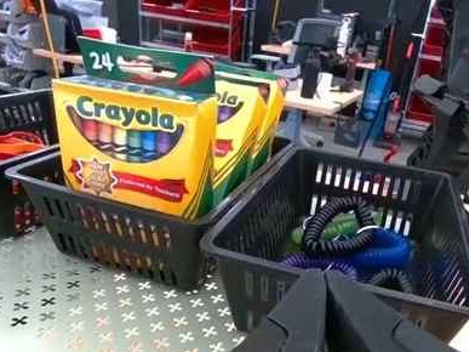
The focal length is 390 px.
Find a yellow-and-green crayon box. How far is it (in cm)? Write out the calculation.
Pixel: (136, 108)
Endpoints: (56, 116), (214, 140)
Size in the image = sqrt((214 - 56)^2 + (140 - 116)^2) = 160 px
Physical size ≈ 7.8 cm
Depth = focal length * physical size / size in the image = 390 * 7.8 / 160 = 19.0 cm
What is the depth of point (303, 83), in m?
1.955
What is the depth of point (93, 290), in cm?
20.1
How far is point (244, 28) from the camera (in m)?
4.248
